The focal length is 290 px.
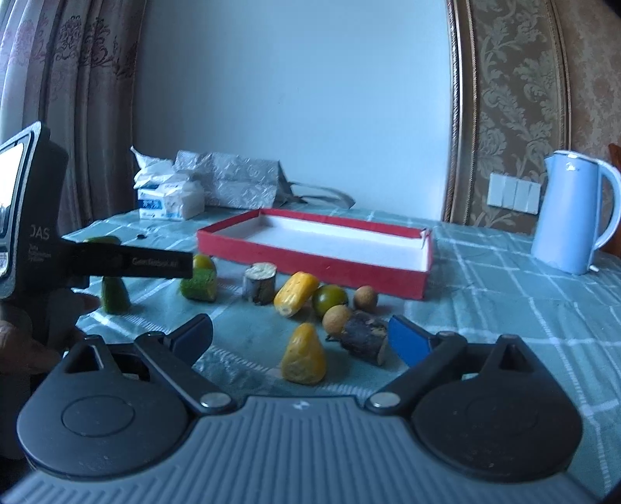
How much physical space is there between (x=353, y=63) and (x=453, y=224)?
0.57m

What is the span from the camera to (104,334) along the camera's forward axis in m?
0.21

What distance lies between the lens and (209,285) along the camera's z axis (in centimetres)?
28.2

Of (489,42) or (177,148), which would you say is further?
(177,148)

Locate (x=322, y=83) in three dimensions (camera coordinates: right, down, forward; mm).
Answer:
(68, -520, 808)

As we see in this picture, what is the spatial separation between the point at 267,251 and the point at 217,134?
2.597ft

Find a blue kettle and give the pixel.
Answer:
[571, 213]

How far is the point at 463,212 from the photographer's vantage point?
708 mm

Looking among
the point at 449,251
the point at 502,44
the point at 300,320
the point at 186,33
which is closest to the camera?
the point at 300,320

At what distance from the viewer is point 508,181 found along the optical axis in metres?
0.64

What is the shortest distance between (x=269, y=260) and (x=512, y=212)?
2.360ft

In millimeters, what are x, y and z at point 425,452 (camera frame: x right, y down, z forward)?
(23, 37, 39)

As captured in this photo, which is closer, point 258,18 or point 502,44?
point 502,44

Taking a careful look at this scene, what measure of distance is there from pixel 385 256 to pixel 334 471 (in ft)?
1.34

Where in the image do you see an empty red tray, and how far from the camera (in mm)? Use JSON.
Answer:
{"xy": [311, 259], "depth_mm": 335}

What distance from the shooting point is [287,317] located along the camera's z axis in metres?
0.27

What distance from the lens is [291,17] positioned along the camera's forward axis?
29.79 inches

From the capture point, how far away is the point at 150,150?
108.8 cm

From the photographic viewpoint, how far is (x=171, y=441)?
0.04 m
